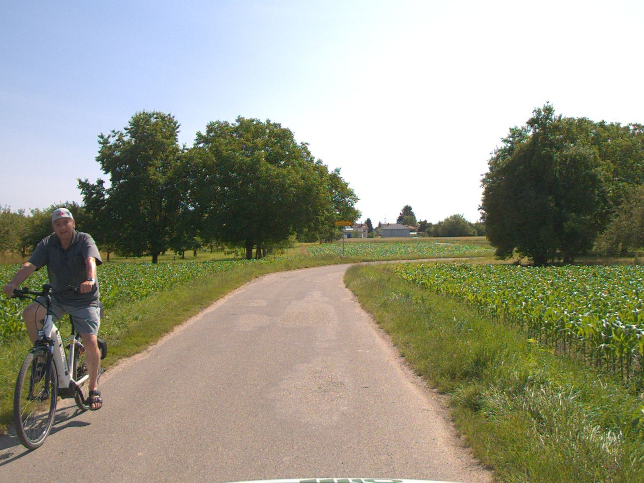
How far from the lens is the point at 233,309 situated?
594 inches

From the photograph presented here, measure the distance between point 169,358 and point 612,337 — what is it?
5.85 meters

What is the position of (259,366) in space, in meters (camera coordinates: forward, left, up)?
(7.86, 0.75, -1.45)

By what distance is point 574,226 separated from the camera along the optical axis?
3997 centimetres

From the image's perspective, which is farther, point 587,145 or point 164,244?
point 164,244

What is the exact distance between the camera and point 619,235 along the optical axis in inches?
1479

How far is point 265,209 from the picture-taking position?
53371 millimetres

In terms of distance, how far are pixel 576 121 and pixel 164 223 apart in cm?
3451

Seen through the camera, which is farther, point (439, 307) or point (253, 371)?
point (439, 307)

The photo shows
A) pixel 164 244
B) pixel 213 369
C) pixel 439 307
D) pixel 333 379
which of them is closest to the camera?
pixel 333 379

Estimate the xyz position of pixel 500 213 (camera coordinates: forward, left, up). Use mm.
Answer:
(44032, -12094, 1812)

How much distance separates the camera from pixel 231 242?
55882 mm

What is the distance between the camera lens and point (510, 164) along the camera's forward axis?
43.5m

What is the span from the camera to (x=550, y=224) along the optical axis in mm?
40866

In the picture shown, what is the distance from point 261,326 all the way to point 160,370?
3.67m

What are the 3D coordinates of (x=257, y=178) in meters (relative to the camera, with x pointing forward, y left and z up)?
(54.76, 5.47, 5.11)

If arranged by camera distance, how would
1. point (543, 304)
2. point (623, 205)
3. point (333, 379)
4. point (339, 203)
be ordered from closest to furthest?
point (333, 379) → point (543, 304) → point (623, 205) → point (339, 203)

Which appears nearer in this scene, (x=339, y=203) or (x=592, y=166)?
(x=592, y=166)

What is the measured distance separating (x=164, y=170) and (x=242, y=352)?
170 feet

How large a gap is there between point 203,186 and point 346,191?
571 inches

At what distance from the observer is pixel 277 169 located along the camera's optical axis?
58016 millimetres

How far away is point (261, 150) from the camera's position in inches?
2207

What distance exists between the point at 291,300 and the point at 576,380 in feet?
35.8
